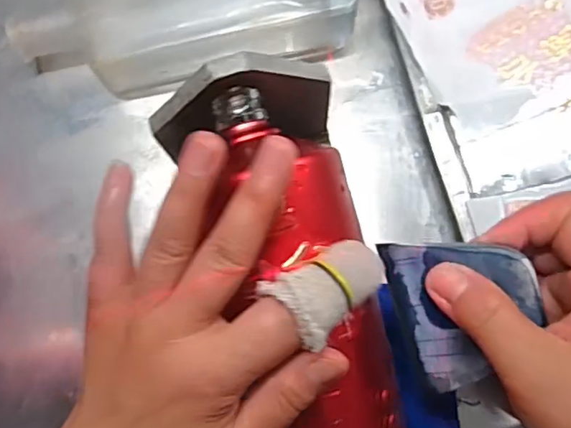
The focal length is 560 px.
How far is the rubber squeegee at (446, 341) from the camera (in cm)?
24.6
